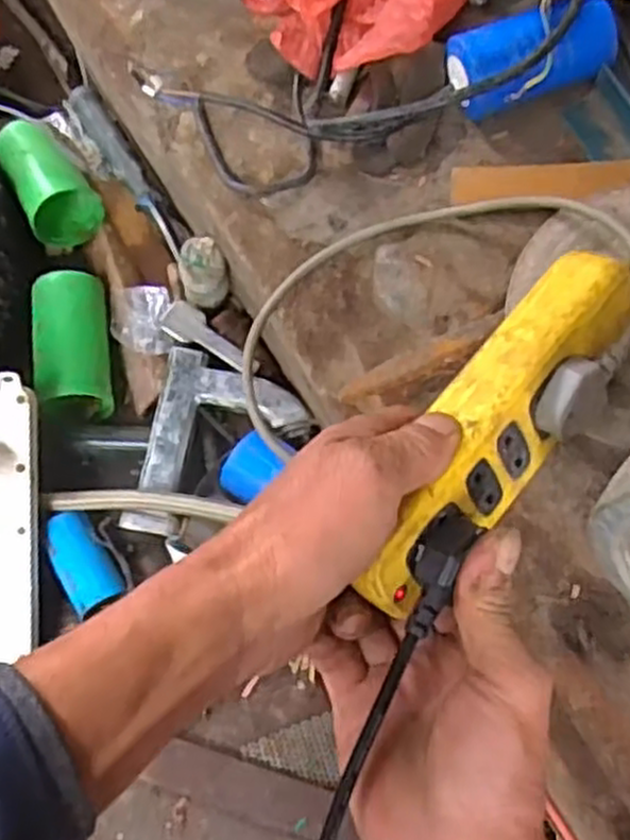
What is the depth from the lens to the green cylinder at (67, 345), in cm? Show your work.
Edge pixels: (68, 269), (78, 416)
Real size parallel to the image plane ≈ 11.4 cm
Size in pixels = √((78 − 68)² + (416 − 269)²) = 147 px
Focal length ≈ 820 px
Distance = focal length × real size ÷ size in pixels = 820 × 11.4 ÷ 147 = 63.6 cm
